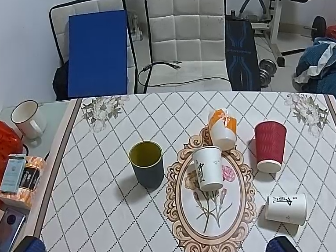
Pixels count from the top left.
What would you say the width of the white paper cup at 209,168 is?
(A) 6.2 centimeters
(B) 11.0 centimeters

A

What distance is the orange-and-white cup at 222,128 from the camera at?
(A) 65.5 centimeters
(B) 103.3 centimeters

A

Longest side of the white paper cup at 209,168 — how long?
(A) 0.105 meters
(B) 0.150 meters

A

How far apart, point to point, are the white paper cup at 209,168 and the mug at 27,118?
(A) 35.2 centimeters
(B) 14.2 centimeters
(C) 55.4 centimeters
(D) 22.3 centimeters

C

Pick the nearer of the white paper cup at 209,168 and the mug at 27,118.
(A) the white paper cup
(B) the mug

A

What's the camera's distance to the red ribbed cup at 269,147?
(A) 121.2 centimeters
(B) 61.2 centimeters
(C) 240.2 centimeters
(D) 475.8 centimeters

B

